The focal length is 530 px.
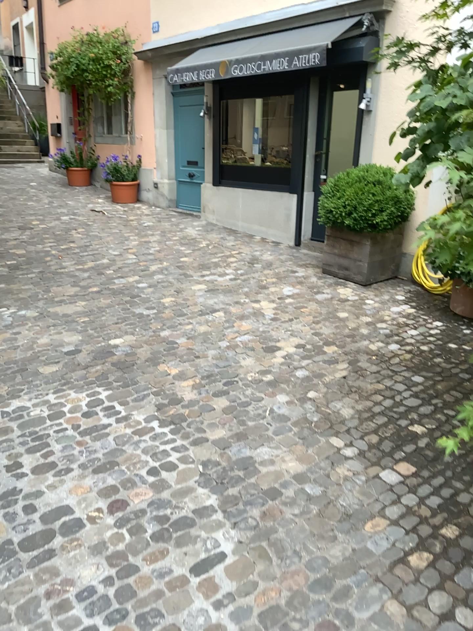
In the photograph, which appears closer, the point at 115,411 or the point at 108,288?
the point at 115,411

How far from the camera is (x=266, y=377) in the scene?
11.2 feet

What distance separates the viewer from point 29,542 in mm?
2027

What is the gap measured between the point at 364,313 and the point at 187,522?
290cm

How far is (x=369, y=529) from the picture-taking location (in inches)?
85.1

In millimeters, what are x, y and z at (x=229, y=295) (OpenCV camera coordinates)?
(-59, -118, 4859)

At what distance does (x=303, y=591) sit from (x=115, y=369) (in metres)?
1.94

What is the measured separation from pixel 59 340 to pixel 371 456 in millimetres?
2352

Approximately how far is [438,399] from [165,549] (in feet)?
6.36

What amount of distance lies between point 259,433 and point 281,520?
0.65 metres

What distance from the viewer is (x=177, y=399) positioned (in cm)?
311

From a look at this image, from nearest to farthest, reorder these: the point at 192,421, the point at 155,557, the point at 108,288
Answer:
the point at 155,557
the point at 192,421
the point at 108,288

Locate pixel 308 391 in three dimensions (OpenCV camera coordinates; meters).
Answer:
(0.45, 0.52, 3.26)

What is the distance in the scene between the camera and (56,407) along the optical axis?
297 cm

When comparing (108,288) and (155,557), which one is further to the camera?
(108,288)

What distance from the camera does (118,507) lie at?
2227mm

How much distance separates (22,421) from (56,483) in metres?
0.60

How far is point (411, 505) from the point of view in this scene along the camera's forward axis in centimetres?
231

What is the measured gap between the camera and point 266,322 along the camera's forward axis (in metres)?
4.29

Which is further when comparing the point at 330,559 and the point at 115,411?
the point at 115,411

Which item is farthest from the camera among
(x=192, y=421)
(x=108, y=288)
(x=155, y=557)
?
(x=108, y=288)

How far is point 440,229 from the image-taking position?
1109 millimetres

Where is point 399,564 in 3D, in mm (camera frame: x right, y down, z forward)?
(623, 975, 2004)
